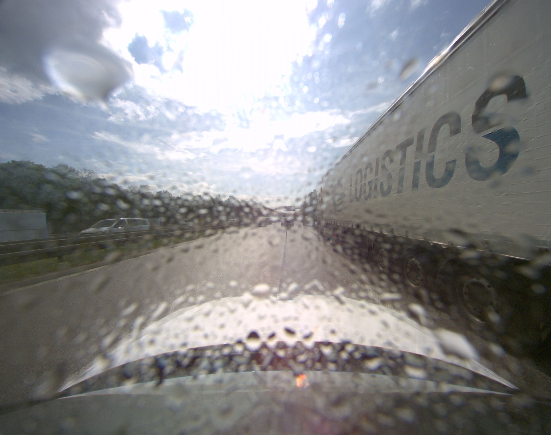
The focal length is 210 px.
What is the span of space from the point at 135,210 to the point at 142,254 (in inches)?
2047

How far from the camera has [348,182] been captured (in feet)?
24.8

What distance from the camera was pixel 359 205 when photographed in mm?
6497

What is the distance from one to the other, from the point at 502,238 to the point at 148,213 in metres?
92.3

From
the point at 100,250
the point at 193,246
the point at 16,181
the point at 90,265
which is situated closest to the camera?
the point at 90,265

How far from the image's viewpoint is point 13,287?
5349 millimetres

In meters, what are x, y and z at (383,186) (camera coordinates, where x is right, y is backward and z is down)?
(2.48, -4.93, -0.70)

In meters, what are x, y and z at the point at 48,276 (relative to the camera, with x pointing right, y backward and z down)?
(-6.54, -5.85, 1.69)

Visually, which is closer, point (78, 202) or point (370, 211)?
point (370, 211)

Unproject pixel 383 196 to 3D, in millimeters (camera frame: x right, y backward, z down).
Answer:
(2477, -4907, -458)

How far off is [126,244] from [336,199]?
9.78 metres

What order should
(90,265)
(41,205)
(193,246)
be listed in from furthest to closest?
(41,205) > (193,246) > (90,265)

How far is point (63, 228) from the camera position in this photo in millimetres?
18429

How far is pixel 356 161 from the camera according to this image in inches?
265

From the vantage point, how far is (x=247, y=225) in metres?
36.4

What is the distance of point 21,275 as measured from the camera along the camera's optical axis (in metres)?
5.48

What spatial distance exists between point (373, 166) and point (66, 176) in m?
49.0

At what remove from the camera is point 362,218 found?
6.27m

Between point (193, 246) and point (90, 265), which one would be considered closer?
point (90, 265)

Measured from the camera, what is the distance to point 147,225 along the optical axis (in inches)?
716

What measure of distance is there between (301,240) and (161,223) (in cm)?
1455

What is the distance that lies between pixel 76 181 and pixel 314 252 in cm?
4654
